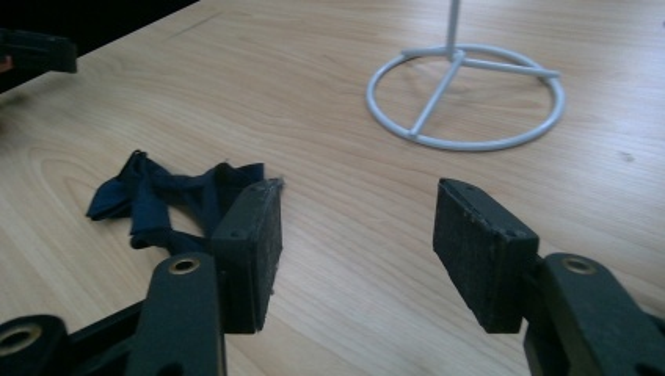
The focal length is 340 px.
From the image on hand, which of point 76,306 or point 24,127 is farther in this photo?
point 24,127

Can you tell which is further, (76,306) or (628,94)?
(628,94)

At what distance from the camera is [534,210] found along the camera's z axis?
0.175 meters

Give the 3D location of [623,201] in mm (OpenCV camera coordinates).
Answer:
(149, 7, 172)

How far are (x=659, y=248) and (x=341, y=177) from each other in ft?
0.513

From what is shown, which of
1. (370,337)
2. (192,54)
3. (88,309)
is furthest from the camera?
(192,54)

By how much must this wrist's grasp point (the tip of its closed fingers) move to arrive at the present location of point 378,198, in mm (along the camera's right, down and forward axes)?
(18, -1, 81)

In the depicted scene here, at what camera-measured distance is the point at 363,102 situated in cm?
26.0

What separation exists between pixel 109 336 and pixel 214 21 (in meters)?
0.444

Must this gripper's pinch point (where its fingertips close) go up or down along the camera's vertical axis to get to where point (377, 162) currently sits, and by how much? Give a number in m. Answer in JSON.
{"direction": "up", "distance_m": 0.023}

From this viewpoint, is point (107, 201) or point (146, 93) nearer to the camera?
point (107, 201)

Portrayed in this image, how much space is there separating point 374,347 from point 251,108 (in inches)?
8.00

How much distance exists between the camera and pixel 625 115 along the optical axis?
216 mm

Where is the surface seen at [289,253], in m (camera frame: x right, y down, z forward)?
(-0.022, 0.034, 0.176)

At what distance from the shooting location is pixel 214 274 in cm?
6.5

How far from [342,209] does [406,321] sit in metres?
0.070

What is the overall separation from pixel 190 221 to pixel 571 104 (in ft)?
0.847

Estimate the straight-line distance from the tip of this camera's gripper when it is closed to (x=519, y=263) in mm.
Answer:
52

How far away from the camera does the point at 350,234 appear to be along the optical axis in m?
0.179

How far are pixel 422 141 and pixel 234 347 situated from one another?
0.156m

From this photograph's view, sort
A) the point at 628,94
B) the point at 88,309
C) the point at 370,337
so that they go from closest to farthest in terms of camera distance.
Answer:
the point at 370,337 → the point at 88,309 → the point at 628,94

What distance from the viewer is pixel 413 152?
21.5cm

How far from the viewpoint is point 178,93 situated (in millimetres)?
307

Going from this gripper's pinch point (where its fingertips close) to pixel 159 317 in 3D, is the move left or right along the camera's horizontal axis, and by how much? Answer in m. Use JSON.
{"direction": "left", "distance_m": 0.037}

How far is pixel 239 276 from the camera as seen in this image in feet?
0.232

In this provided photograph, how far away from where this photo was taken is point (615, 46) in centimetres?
27.2

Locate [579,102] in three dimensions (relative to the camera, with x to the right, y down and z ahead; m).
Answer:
(0.168, -0.058, 0.229)
